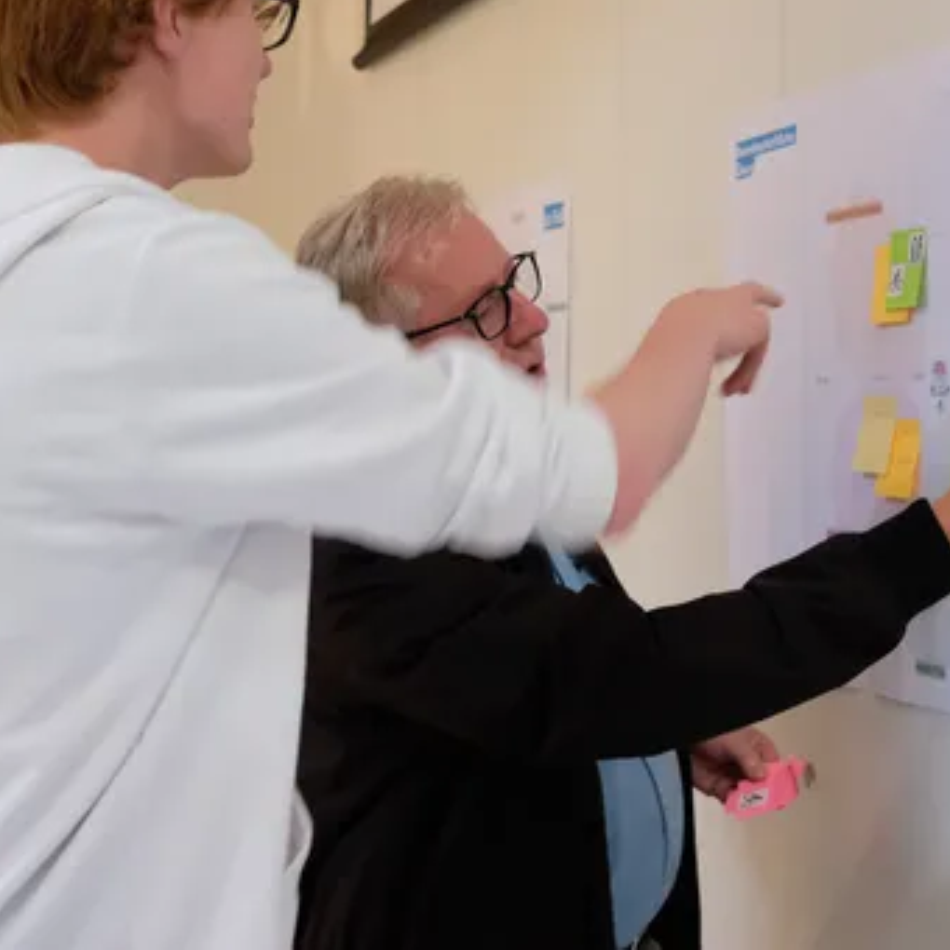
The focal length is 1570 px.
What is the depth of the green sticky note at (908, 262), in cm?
135.1
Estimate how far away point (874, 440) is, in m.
1.395
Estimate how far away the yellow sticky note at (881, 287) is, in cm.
138.5
